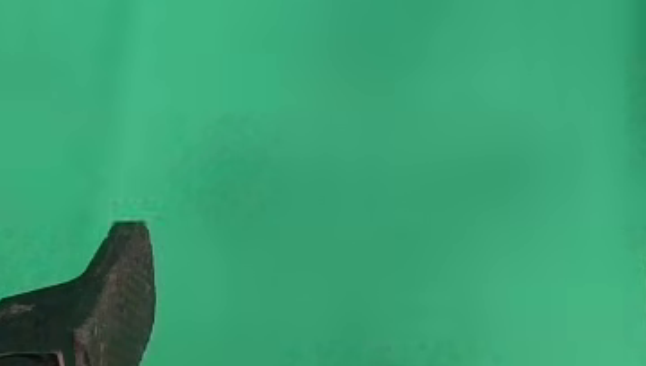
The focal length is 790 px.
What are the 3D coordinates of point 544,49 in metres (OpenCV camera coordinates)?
(0.091, -0.055, 0.320)

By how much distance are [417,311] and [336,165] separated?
0.064 metres

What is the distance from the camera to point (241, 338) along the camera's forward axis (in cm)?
29.0

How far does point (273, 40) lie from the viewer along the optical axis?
0.304m

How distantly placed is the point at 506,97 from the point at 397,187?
59mm

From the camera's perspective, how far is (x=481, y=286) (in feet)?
0.997

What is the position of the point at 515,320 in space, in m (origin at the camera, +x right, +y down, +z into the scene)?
(0.076, 0.054, 0.304)

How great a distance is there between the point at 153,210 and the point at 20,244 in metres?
0.048

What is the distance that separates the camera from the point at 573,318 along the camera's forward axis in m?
0.308

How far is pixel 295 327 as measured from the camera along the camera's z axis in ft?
0.960

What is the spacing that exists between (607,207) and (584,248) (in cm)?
2.0

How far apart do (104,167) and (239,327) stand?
0.252ft

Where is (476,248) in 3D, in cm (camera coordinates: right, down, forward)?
(6.1, 2.6, 30.5)

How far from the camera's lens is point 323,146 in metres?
0.302

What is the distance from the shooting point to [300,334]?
29.3 centimetres

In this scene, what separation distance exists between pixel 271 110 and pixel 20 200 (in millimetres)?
97

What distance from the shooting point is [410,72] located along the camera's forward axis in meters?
0.310

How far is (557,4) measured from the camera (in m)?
0.323
